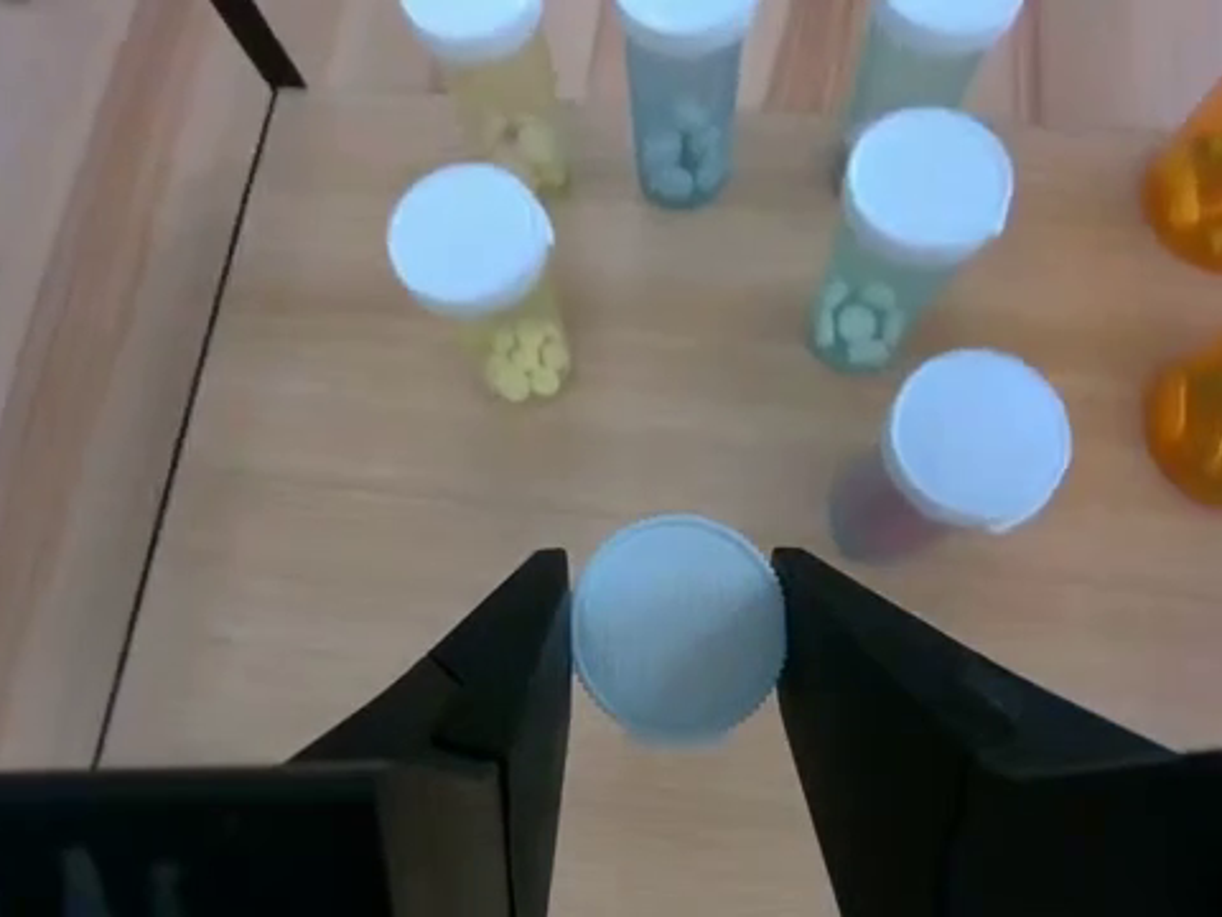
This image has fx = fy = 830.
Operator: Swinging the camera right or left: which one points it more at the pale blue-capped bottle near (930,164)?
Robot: Right
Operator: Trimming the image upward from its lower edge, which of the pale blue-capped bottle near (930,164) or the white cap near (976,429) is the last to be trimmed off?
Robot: The pale blue-capped bottle
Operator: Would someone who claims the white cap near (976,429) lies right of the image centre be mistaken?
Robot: No
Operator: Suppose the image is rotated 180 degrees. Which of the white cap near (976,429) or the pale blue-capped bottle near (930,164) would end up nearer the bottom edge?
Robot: The pale blue-capped bottle
